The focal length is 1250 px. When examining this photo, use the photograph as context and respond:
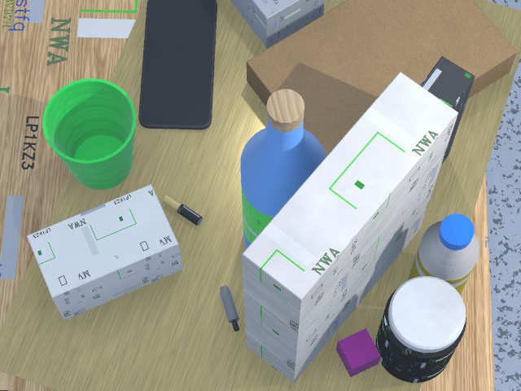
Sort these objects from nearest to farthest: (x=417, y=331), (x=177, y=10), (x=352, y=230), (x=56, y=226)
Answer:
(x=352, y=230), (x=417, y=331), (x=56, y=226), (x=177, y=10)

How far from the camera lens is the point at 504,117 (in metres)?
2.09

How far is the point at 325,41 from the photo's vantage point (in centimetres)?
130.2

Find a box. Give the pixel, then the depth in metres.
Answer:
(107, 252), 1.184 metres

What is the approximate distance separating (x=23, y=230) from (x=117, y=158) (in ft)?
0.46

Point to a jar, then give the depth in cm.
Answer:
(421,328), 111.0 cm

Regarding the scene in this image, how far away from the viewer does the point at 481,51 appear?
1.30 meters

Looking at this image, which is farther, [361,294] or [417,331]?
[361,294]

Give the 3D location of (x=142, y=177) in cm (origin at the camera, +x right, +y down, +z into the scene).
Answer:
(-12.2, -1.9, 129.6)

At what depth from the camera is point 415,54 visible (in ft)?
4.25

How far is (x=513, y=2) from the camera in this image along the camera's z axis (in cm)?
217.1

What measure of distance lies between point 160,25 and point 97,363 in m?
0.38

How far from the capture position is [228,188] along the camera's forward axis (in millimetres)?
1291

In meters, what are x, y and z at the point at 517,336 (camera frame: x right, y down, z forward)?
(0.400, 0.219, 1.950)

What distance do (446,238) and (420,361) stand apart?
4.61 inches

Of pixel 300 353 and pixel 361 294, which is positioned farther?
pixel 361 294

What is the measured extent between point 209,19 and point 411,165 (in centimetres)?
43.0

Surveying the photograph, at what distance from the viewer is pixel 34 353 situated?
1.23 metres

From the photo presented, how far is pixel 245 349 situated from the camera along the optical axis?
4.026ft
